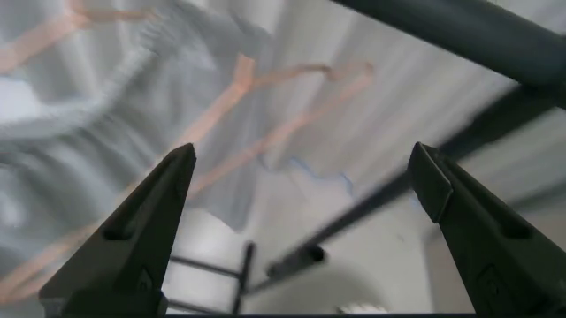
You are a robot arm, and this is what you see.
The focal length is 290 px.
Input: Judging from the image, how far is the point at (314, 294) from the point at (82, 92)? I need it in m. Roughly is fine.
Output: 1.28 meters
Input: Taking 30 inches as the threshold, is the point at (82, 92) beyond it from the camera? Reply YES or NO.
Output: YES
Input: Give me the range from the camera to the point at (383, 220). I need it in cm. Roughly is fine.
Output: 135 centimeters
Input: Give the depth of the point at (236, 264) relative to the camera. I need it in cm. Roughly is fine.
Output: 107 centimeters
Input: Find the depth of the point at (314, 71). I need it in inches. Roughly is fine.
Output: 33 inches
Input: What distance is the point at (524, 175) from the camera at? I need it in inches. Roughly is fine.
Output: 42 inches
